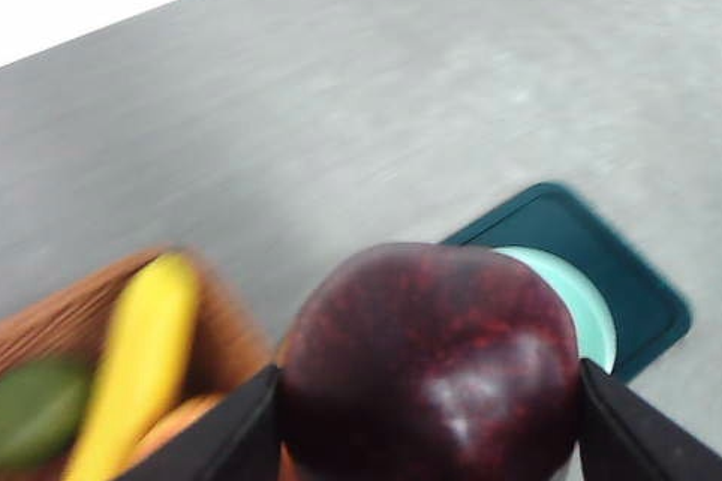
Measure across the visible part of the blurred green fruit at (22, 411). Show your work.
Physical size ≈ 5.8 cm
Edge pixels: (22, 363), (22, 471)
Size in pixels = 471 - 363 = 108 px
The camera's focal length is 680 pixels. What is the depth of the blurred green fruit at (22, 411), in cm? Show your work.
Depth = focal length × physical size / size in pixels = 680 × 5.8 / 108 = 36.5 cm
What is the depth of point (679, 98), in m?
0.637
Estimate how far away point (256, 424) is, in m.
0.102
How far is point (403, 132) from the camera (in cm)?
58.7
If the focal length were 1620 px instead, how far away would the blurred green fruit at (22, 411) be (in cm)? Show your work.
Depth = focal length × physical size / size in pixels = 1620 × 5.8 / 108 = 87.0 cm
